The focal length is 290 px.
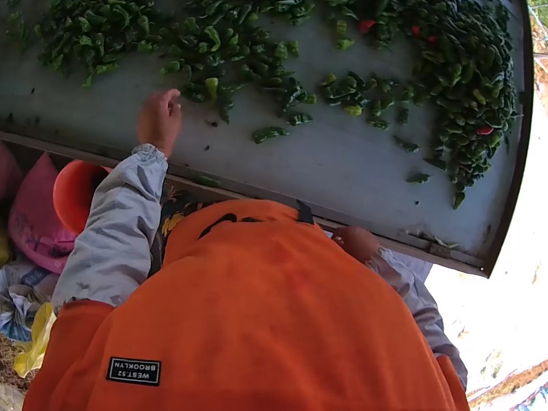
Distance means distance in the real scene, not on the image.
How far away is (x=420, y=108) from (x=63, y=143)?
0.863m

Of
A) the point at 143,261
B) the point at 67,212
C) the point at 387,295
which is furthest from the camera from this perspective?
the point at 67,212

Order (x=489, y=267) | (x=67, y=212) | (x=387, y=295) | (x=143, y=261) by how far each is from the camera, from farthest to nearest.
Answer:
(x=67, y=212) → (x=489, y=267) → (x=143, y=261) → (x=387, y=295)

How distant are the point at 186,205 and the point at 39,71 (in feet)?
1.624

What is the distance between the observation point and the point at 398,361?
19.3cm

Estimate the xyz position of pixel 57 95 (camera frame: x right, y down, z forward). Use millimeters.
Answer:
(-481, -259, 476)

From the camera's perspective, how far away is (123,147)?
545mm

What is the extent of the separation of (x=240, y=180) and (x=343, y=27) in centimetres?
42.3

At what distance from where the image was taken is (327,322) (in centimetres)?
21.3

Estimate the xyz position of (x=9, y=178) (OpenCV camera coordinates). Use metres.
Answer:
(-1.257, -0.140, 0.934)

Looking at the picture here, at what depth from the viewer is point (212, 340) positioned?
0.184 m

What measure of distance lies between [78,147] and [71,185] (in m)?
0.456

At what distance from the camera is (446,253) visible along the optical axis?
28.60 inches

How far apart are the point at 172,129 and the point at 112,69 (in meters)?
0.221

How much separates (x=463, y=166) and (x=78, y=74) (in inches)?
38.85

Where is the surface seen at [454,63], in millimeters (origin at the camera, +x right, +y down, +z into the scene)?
(463, -344, 543)

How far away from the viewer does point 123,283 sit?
290 millimetres

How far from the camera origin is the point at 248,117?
1.819 feet

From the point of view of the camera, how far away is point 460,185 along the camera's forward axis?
2.221ft

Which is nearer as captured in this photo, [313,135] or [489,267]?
[313,135]

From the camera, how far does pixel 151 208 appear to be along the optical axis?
38.4 centimetres

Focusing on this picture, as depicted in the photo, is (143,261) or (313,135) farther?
(313,135)
